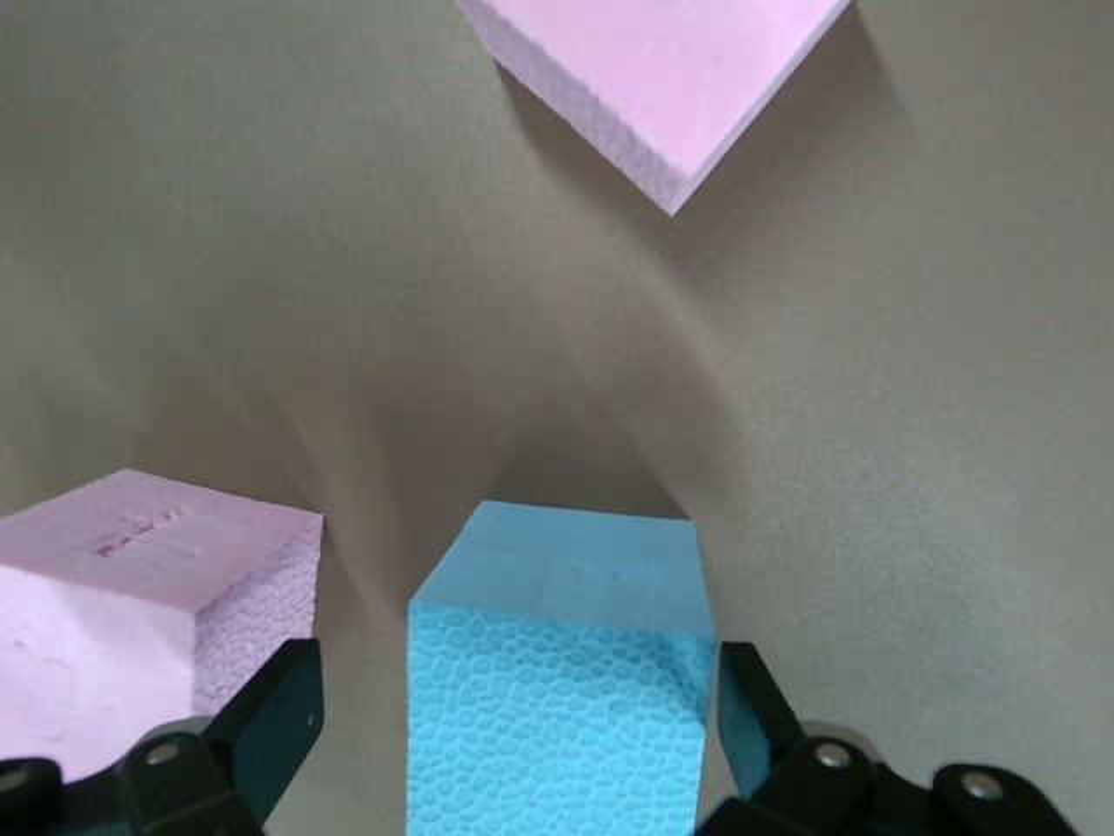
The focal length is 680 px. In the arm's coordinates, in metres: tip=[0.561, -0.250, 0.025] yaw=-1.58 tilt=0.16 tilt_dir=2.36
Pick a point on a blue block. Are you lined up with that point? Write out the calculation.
Blue block: at (563, 636)
Going straight down, the gripper lands at: (520, 680)
Offset right in the picture ≈ 0.015 m
Offset up in the picture ≈ 0.029 m
Picture right, in the arm's axes = (cos(yaw), sin(yaw)) = (cos(-1.58), sin(-1.58)) = (-0.009, -1.000)
Picture up, in the arm's axes = (-sin(yaw), cos(yaw)) = (1.000, -0.009)
Move = offset right × picture right + offset up × picture up = 0.015 × (-0.009, -1.000) + 0.029 × (1.000, -0.009) = (0.029, -0.015) m
New position = tip + move = (0.561, -0.250) + (0.029, -0.015) = (0.590, -0.265) m
Length of the move = √(0.029² + (-0.015)²) = 0.033 m
Lined up (within 0.02 m)? 0.033 ≥ 0.02, so no
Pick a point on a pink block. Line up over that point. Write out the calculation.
Pink block: at (152, 591)
Going straight down, the gripper lands at: (520, 680)
Offset right in the picture ≈ -0.075 m
Offset up in the picture ≈ 0.031 m
Picture right, in the arm's axes = (cos(yaw), sin(yaw)) = (cos(-1.58), sin(-1.58)) = (-0.009, -1.000)
Picture up, in the arm's axes = (-sin(yaw), cos(yaw)) = (1.000, -0.009)
Move = offset right × picture right + offset up × picture up = -0.075 × (-0.009, -1.000) + 0.031 × (1.000, -0.009) = (0.032, 0.075) m
New position = tip + move = (0.561, -0.250) + (0.032, 0.075) = (0.593, -0.175) m
Length of the move = √(0.032² + 0.075²) = 0.082 m
Lined up already (within 0.02 m)? 0.082 ≥ 0.02, so no
